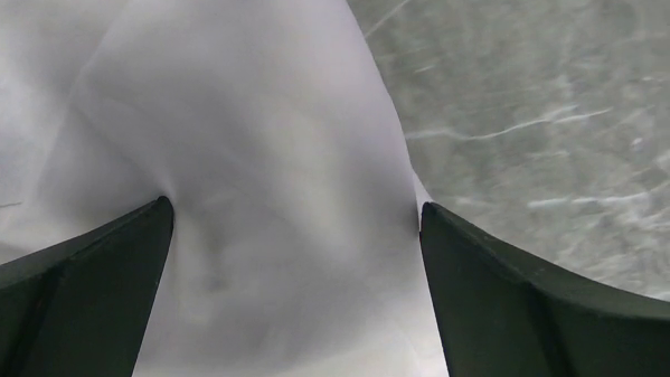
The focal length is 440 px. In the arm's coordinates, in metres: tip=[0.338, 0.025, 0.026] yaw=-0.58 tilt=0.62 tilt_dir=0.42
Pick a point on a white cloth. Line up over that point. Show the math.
White cloth: pixel (196, 68)
Spot straight below the gripper: (288, 204)
Error right in the picture ≈ -0.027 m
Error up in the picture ≈ 0.048 m
Picture right, in the arm's axes = (cos(yaw), sin(yaw)) = (cos(-0.58), sin(-0.58)) = (0.836, -0.548)
Picture up, in the arm's axes = (-sin(yaw), cos(yaw)) = (0.548, 0.836)
Move = error right × picture right + error up × picture up = -0.027 × (0.836, -0.548) + 0.048 × (0.548, 0.836) = (0.004, 0.055) m
Goal = tip + move = (0.338, 0.025) + (0.004, 0.055) = (0.342, 0.080) m
Distance to move = √(0.004² + 0.055²) = 0.055 m
Lined up already (within 0.02 m)? 0.055 ≥ 0.02, so no
